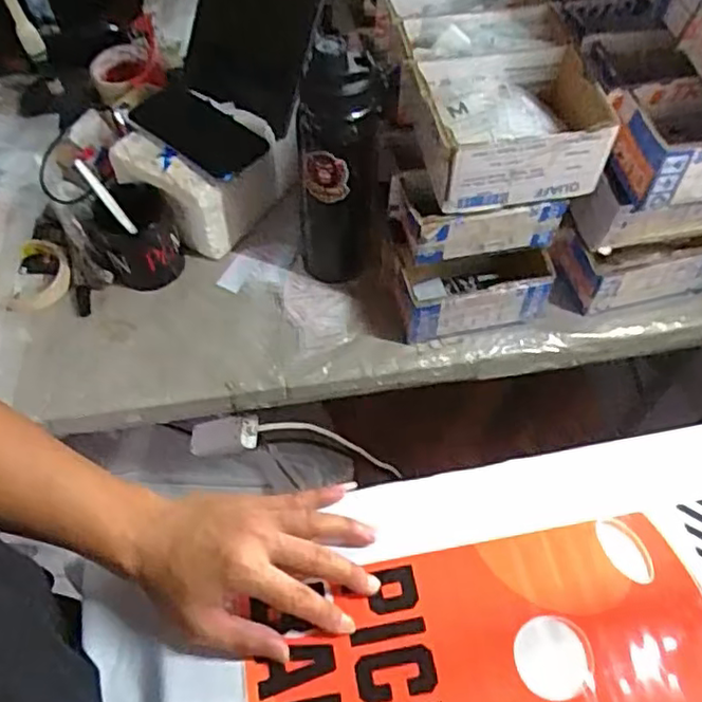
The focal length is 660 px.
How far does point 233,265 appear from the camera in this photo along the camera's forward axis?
0.806 m

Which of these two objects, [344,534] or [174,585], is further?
[344,534]

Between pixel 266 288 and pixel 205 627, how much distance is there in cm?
44.2

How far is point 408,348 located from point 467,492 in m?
0.261

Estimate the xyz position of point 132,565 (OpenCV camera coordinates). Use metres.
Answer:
(-0.143, 0.140, 0.434)

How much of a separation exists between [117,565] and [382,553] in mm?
183

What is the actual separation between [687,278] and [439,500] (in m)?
0.439

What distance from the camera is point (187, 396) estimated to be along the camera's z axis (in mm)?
709

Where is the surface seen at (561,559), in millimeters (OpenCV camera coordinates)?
(152, 150, 477)

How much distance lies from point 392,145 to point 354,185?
79mm

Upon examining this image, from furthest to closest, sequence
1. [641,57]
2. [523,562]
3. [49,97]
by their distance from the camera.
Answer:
[49,97]
[641,57]
[523,562]

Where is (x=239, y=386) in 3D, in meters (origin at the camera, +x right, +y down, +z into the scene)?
(-0.120, 0.038, 0.715)

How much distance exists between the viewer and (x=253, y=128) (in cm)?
77.9

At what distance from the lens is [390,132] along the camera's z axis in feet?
2.265

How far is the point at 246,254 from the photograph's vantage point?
82.5 cm

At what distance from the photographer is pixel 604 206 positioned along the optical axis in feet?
2.197

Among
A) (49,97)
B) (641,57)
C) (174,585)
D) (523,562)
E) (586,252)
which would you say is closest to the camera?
(174,585)

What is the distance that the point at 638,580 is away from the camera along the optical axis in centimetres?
47.2

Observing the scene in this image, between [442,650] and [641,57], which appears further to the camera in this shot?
[641,57]

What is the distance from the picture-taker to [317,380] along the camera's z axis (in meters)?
0.725

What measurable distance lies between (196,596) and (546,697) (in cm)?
23.6

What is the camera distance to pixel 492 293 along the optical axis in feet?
2.251

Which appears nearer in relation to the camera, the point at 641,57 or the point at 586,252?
the point at 641,57
